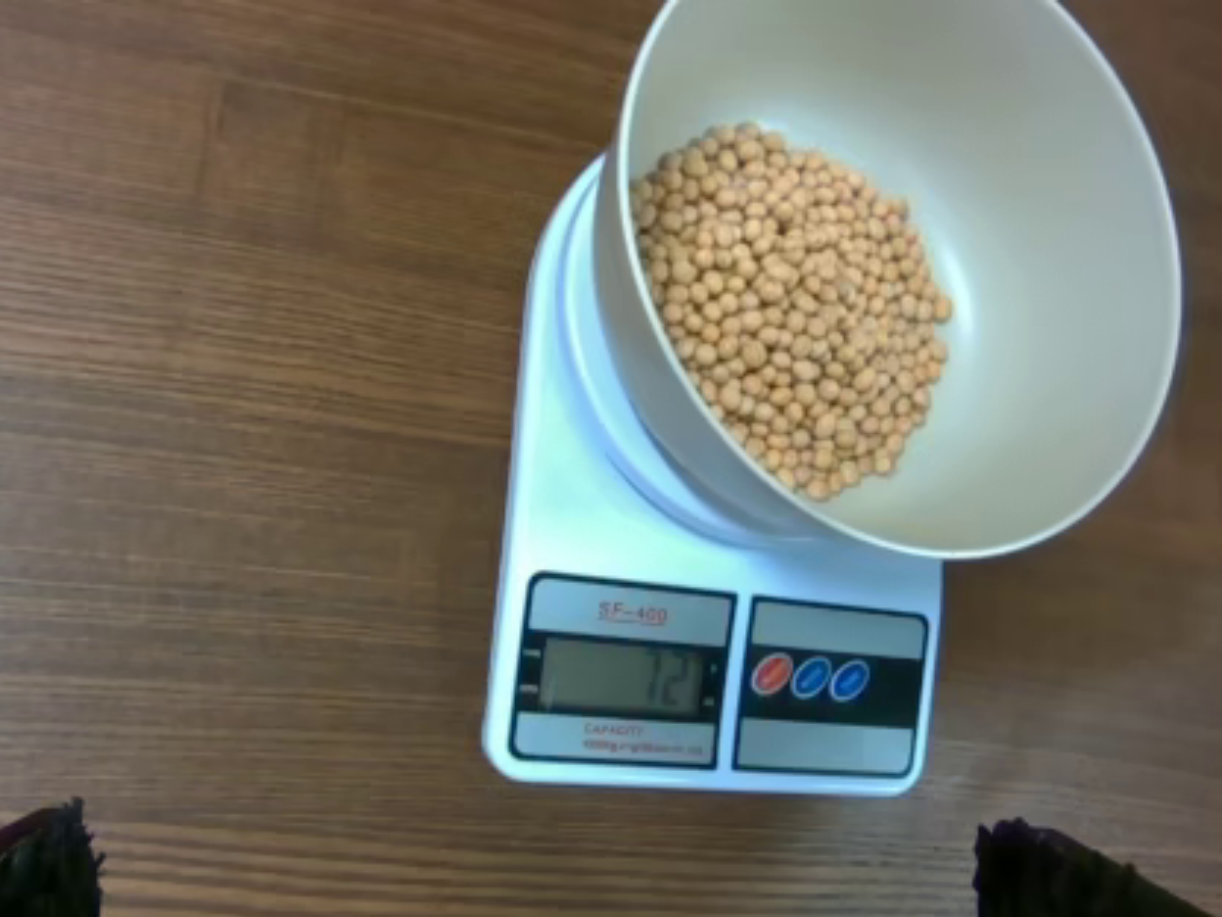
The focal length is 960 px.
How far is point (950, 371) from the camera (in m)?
0.31
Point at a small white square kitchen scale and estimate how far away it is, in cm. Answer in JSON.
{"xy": [712, 642], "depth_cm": 29.6}
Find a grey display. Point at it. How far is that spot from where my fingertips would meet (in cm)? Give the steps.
Where the fingertips would meet: at (553, 868), depth ≈ 9.5 cm
Grey display: at (627, 677), depth ≈ 28.9 cm
Forward = object depth - fingertip depth = 28.9 - 9.5 = 19.4 cm
Right of the fingertips ≈ 2.0 cm
Down from the fingertips ≈ 1.1 cm
Distance = √(forward² + right² + down²) = √(19.4² + 2.0² + 1.1²) = 19.5 cm
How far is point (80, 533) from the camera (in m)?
0.26
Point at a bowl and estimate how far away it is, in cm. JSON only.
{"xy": [959, 92], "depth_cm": 28.5}
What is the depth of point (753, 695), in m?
0.30
